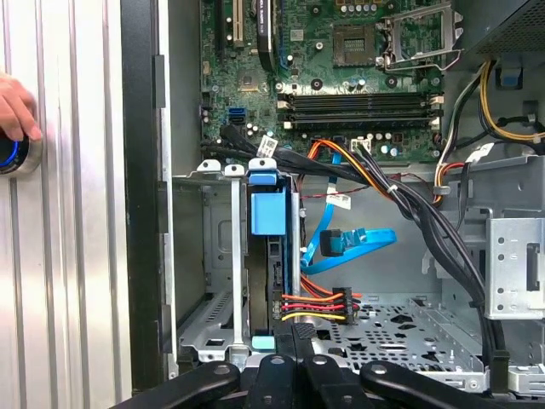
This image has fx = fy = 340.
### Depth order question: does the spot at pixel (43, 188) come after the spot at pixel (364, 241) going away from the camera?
yes

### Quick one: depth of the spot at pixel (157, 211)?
20.3 cm

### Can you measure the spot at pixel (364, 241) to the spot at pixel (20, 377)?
43.6 cm

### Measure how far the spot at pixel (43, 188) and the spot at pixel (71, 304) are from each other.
13.9 cm

